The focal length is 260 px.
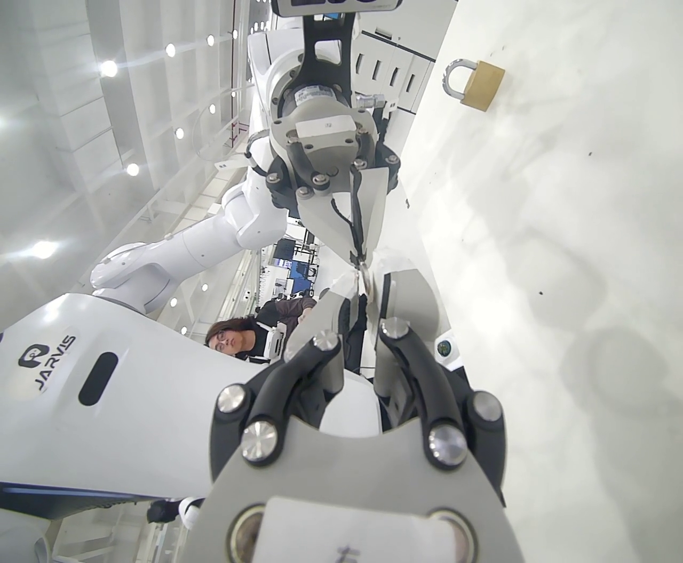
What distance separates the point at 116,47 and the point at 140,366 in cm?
451.7

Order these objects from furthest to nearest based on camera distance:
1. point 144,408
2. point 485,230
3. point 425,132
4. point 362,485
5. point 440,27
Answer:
point 440,27, point 425,132, point 144,408, point 485,230, point 362,485

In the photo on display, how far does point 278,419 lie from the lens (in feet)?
0.20

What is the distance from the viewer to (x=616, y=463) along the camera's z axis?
0.408 ft

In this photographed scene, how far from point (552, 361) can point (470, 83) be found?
29.3cm

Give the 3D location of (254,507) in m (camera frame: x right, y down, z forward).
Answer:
(-0.019, 0.049, 0.049)

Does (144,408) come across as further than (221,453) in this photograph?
Yes

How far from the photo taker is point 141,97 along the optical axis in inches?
131.87

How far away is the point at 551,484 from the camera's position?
15.7 cm

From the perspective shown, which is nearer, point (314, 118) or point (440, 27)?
point (314, 118)

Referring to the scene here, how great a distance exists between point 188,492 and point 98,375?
215 millimetres

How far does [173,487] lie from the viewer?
33.0 cm

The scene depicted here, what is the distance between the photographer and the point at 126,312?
15.07 inches

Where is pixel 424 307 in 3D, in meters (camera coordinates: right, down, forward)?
(0.029, 0.015, 0.097)

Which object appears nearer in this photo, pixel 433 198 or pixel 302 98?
pixel 302 98

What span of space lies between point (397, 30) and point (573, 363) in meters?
1.97

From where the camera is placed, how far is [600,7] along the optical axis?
0.539ft

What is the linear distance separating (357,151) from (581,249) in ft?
0.53

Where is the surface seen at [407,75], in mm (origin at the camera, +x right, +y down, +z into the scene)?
(375, -1224, 1607)

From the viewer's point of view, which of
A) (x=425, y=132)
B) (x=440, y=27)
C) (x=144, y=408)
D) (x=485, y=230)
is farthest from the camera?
(x=440, y=27)

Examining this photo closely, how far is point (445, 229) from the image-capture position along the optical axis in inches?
13.53

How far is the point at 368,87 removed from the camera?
166.4 centimetres

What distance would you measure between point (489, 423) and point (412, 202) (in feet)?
1.44
